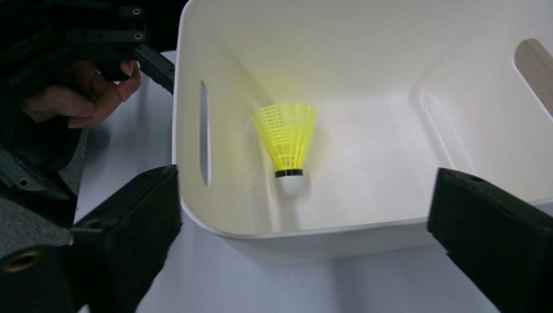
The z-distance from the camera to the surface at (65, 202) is 38.9 centimeters.
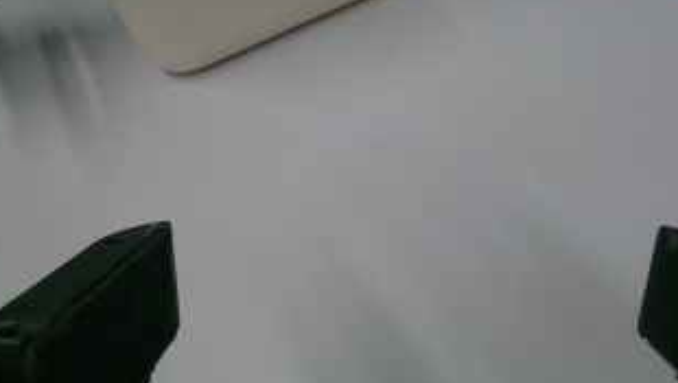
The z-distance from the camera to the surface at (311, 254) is 22.9 centimeters.
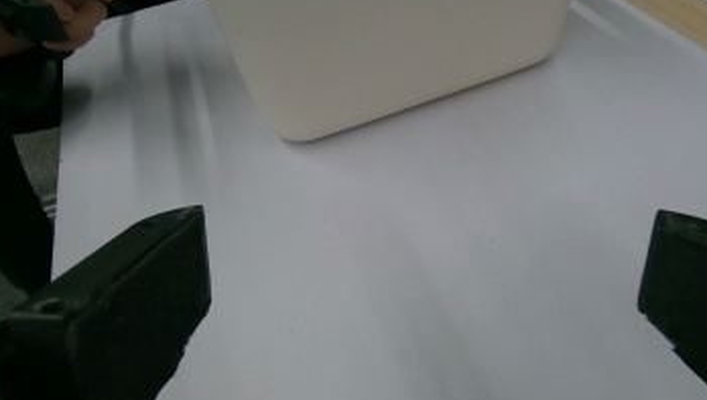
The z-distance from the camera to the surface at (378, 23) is 26.0 centimeters.
